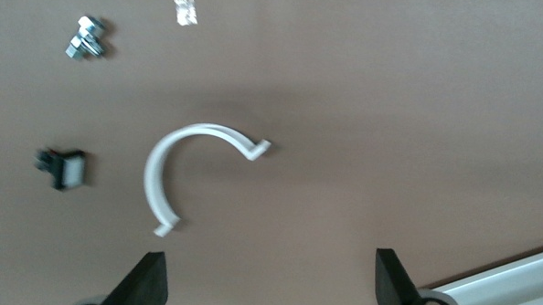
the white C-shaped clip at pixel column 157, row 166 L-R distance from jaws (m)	0.172 left
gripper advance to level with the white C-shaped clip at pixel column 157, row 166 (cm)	30.2
